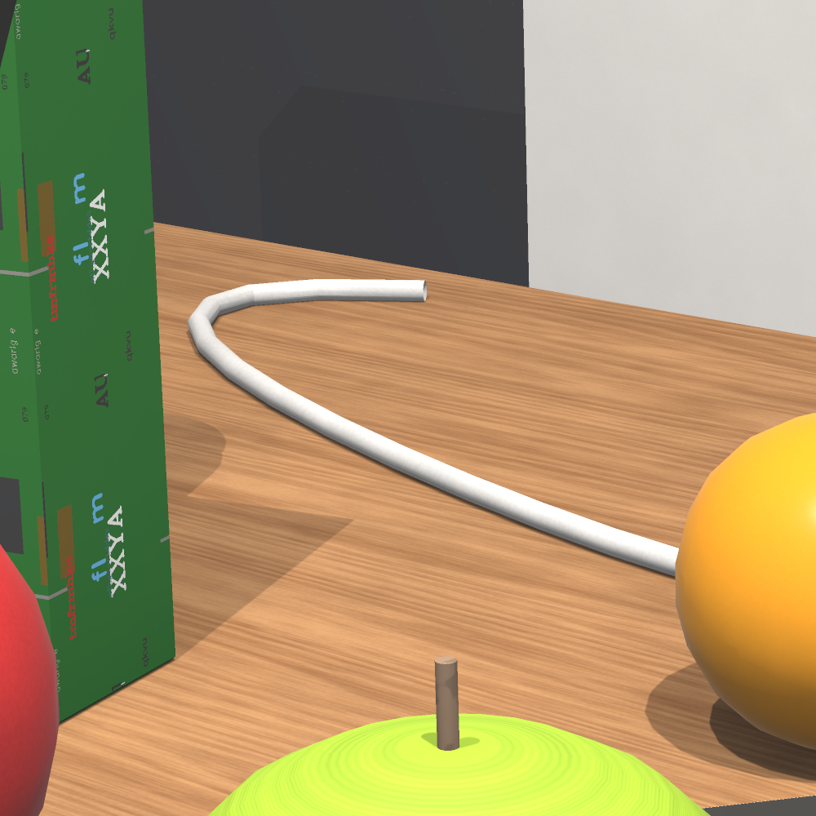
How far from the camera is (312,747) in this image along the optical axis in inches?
15.20

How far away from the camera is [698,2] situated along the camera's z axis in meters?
1.182

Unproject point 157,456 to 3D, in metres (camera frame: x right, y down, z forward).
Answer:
(-0.045, 0.009, 0.608)

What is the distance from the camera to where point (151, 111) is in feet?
7.440

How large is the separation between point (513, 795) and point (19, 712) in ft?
0.422

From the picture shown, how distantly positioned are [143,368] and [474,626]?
8.3 centimetres

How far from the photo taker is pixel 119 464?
59.8cm

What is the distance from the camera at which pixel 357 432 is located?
2.453 feet

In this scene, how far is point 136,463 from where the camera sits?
0.602 metres

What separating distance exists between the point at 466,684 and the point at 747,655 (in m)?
0.074

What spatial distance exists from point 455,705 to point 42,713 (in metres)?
0.125

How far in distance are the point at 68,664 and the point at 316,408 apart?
7.32 inches

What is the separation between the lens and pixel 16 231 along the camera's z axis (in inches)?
22.30

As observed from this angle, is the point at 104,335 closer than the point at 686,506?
Yes

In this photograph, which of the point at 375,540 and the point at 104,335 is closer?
the point at 104,335

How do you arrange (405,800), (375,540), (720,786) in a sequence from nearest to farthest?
(405,800) → (720,786) → (375,540)

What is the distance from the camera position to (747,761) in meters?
0.564

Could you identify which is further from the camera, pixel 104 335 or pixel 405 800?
pixel 104 335

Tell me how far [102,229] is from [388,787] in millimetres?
235

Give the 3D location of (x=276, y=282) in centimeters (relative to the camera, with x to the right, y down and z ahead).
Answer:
(-3.5, -3.3, 88.8)

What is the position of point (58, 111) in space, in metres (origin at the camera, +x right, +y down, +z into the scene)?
(-0.059, -0.050, 0.570)

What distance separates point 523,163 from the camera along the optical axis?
6.740 feet

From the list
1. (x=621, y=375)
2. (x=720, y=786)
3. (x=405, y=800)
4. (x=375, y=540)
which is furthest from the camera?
(x=621, y=375)
